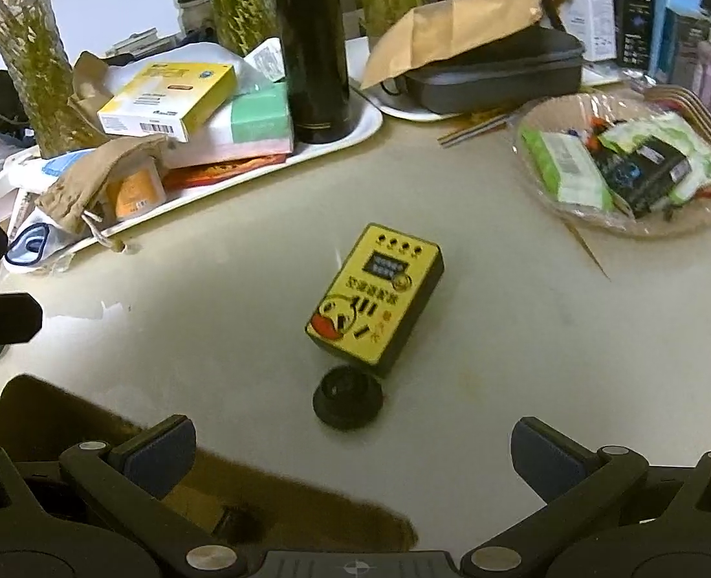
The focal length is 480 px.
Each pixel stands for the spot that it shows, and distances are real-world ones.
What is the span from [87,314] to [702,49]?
75.5 centimetres

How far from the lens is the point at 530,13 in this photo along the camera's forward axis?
0.36 meters

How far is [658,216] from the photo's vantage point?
357 mm

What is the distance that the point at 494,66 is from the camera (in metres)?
0.45

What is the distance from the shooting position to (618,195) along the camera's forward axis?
14.24 inches

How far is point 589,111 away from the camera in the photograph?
47.7 cm

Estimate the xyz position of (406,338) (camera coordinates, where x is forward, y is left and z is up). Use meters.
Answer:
(0.304, -0.032, -0.031)

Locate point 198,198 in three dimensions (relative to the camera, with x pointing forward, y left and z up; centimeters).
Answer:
(46.2, 15.7, 9.1)

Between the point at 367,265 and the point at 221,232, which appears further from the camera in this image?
the point at 221,232

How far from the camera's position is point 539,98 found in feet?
1.56

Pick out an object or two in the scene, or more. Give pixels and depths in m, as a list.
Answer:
- brown cardboard box [259,492]: 0.206 m
- small black round cap [347,396]: 0.273 m

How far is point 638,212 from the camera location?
358 mm

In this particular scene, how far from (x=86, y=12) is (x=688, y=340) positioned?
1169mm

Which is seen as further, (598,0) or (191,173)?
(598,0)

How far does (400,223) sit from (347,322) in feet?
0.46

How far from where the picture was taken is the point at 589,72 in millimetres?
574

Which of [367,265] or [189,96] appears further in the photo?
[189,96]

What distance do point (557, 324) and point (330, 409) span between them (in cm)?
16.6
